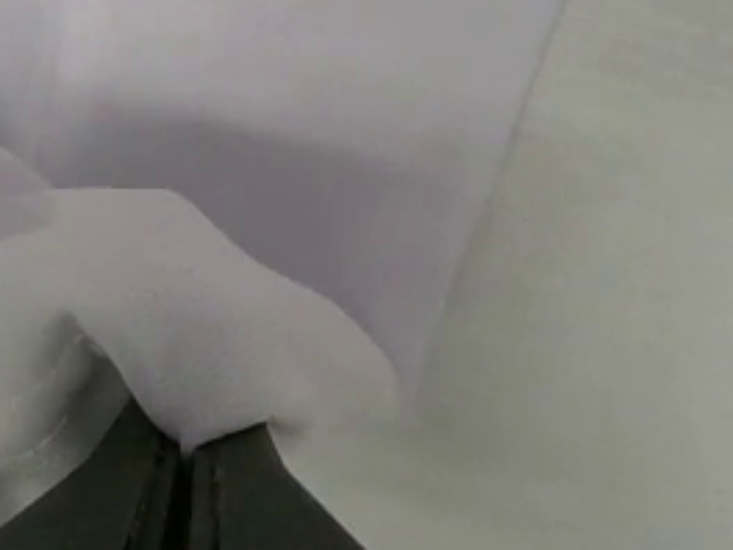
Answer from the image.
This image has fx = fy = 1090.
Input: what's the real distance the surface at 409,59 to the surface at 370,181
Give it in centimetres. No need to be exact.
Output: roughly 3 centimetres
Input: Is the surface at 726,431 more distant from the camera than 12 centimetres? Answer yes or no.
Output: yes
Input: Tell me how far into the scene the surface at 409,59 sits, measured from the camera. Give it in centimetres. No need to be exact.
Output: Somewhere near 24 centimetres.
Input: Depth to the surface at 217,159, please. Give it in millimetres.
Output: I'd say 251 millimetres.
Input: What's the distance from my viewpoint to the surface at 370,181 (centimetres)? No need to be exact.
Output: That's 25 centimetres.
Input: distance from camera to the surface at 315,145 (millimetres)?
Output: Somewhere near 247 millimetres.
